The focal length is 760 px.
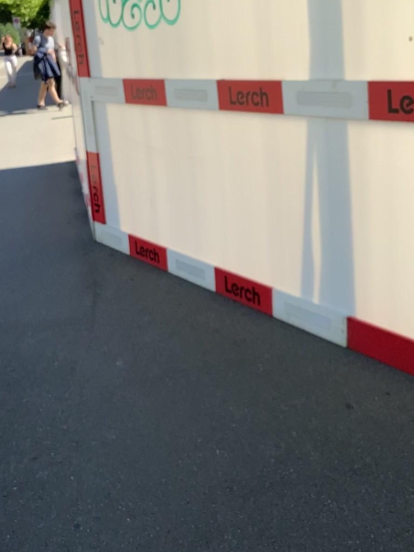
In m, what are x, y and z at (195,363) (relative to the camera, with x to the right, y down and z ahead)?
(-0.05, 0.37, 3.26)

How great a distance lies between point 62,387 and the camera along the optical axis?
3110mm

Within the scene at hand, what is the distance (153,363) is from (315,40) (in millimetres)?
1504

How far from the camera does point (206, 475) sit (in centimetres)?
246

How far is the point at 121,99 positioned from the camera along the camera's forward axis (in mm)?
4523

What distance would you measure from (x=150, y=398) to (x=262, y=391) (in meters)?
0.44

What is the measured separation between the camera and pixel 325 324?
3404 mm

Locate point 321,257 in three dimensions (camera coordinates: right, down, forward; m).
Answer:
(0.50, -0.08, 3.30)

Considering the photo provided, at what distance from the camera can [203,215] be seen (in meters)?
4.08

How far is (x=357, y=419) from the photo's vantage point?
8.89 feet

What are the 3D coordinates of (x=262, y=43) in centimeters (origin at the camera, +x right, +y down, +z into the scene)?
(24, -102, 327)

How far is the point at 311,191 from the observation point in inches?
129

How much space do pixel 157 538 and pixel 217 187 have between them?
211 cm

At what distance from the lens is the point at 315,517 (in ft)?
7.30

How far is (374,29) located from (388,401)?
4.43 feet

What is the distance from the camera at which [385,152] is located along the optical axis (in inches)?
113
